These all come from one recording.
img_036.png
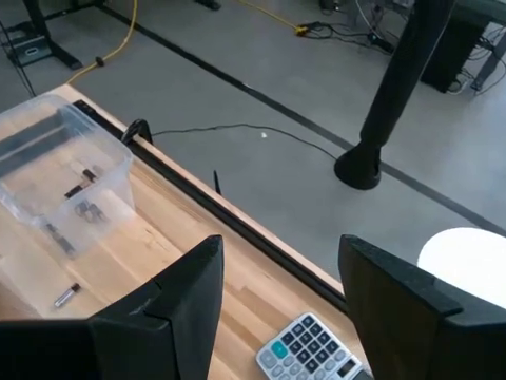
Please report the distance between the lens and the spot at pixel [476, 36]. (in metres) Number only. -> 2.36
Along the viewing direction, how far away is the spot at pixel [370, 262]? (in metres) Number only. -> 0.08
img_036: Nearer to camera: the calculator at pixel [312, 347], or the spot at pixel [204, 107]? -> calculator at pixel [312, 347]
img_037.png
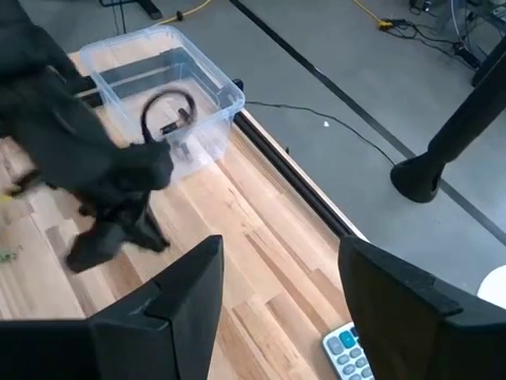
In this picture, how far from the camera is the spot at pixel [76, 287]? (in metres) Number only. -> 0.50
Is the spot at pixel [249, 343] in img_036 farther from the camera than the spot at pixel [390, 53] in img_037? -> no
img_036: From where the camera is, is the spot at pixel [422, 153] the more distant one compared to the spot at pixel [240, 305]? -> yes
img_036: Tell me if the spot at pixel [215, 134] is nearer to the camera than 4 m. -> yes
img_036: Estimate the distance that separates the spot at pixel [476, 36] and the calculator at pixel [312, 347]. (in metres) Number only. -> 2.69
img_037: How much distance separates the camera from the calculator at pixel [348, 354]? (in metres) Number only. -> 0.49
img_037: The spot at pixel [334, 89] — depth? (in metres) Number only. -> 2.29
